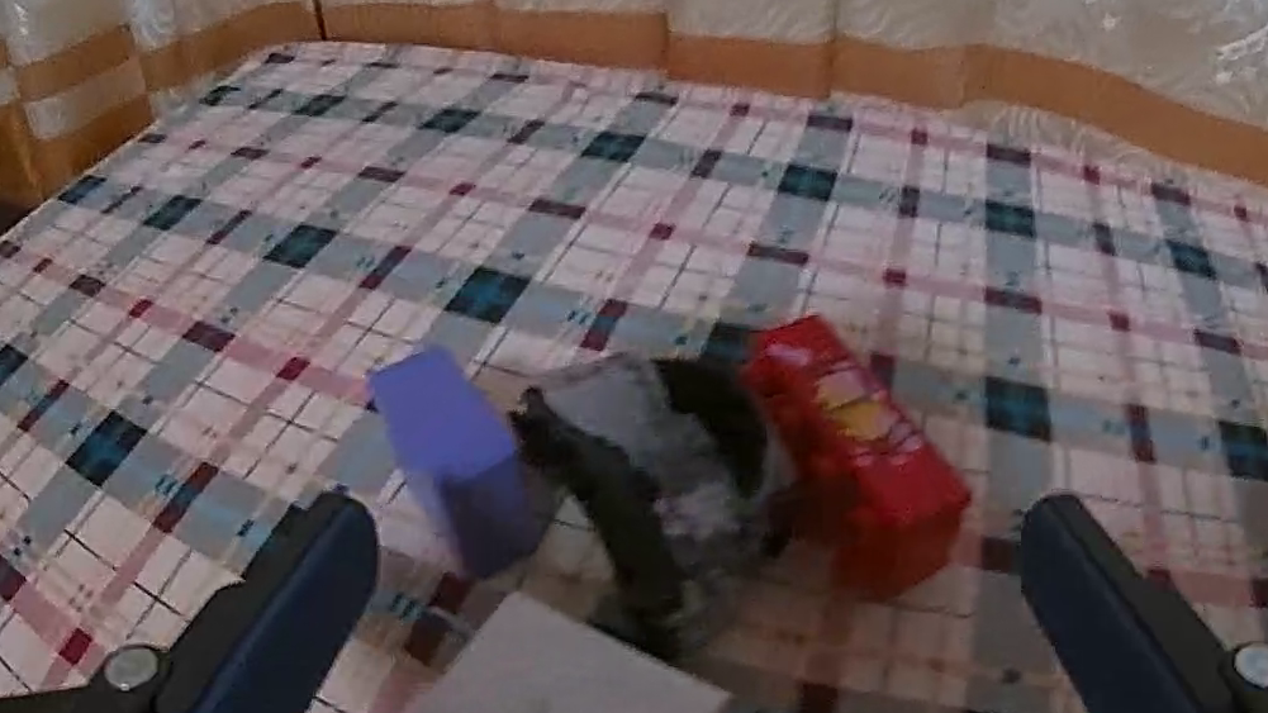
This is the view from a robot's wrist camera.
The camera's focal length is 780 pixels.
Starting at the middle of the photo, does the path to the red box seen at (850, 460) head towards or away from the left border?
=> Away from.
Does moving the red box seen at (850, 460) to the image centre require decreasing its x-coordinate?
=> Yes.
